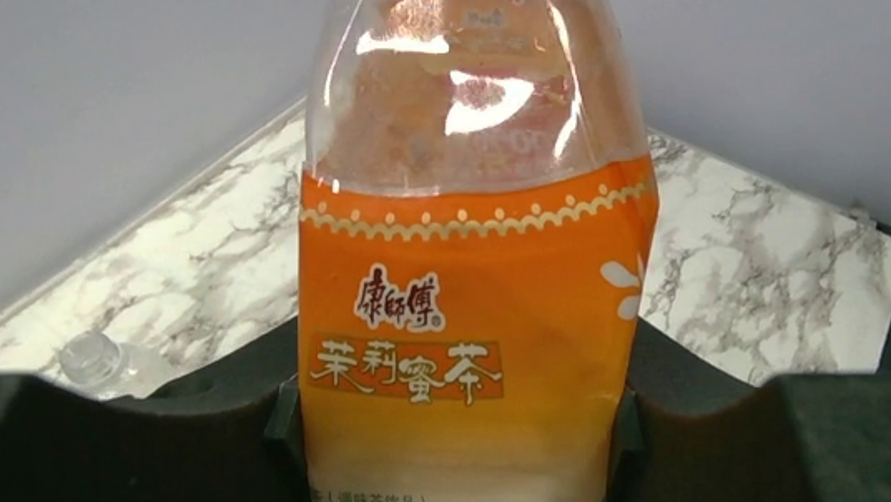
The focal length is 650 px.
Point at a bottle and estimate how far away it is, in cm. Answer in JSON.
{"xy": [479, 200], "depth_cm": 7.0}
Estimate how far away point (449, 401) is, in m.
0.072
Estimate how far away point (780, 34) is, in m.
0.715
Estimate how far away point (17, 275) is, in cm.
62.0
